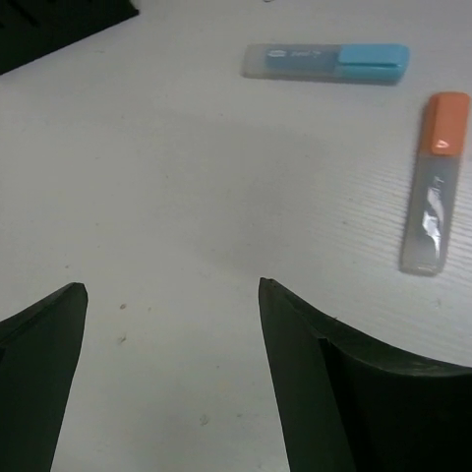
tcp to the blue marker @ (337, 63) along the approach axis, how far
Options: 378 mm | 744 mm | 98 mm | 192 mm
=> 192 mm
Along the direction of approach, how far does the orange-capped marker @ (432, 206) lie ahead of the tips?
Options: 41 mm | 195 mm | 427 mm | 89 mm
=> 89 mm
What's the left-right separation from the fingertips to the blue marker @ (337, 63)?
Options: 115 mm to the left | 115 mm to the right
=> 115 mm to the right
Is the orange-capped marker @ (432, 206) to the gripper's left or to its right?
Options: left | right
=> right
